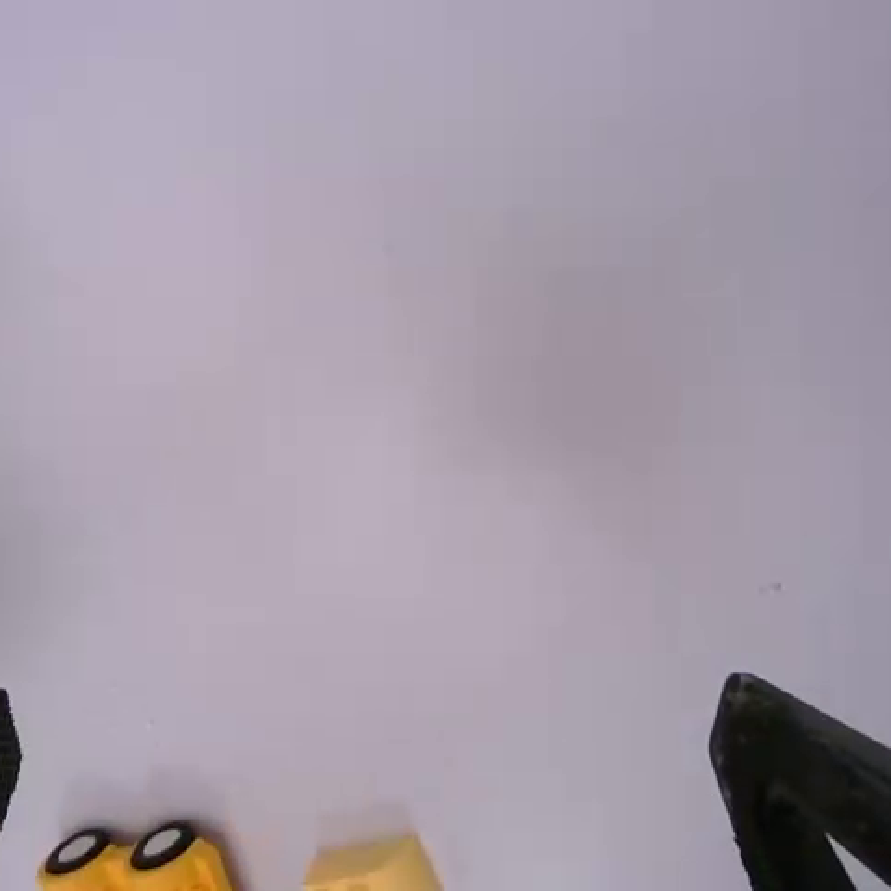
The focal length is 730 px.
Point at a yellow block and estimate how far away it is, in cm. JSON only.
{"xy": [374, 865], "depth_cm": 28.4}
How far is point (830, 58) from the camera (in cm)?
20.4
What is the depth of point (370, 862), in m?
0.287
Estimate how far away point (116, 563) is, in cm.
30.9
